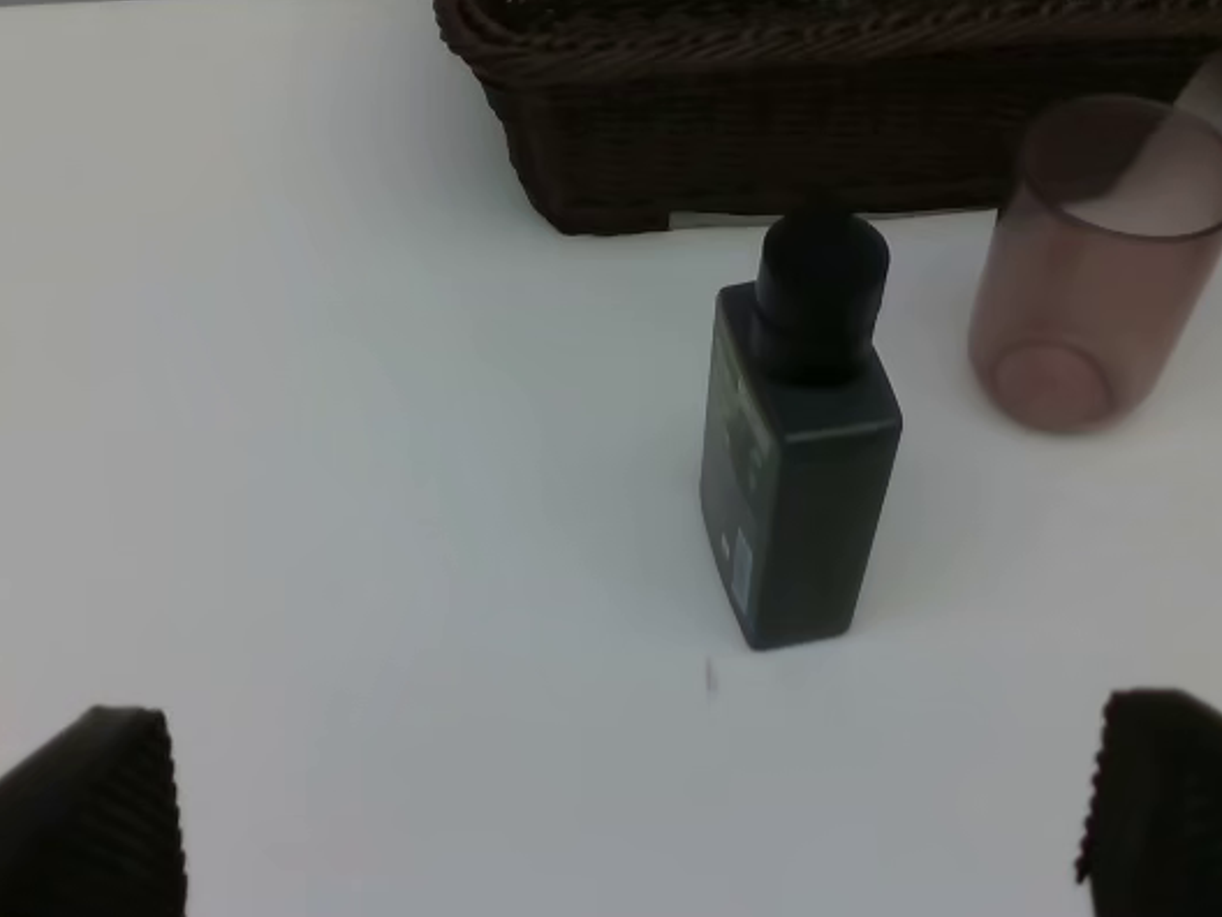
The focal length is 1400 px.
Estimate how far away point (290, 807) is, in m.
0.399
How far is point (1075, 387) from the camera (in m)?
0.464
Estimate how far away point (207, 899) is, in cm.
38.1
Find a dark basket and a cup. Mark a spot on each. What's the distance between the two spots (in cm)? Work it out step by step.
Dark basket: at (836, 35), depth ~ 46.5 cm
Cup: at (1102, 260), depth ~ 42.0 cm
Difference in the image plane ~ 10.5 cm
Depth difference = 46.5 - 42.0 = 4.5 cm
Distance = sqrt(difference in the image plane**2 + depth difference**2) = sqrt(10.5**2 + 4.5**2) = 11.4 cm
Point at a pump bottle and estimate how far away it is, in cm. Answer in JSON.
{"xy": [799, 448], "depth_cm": 35.6}
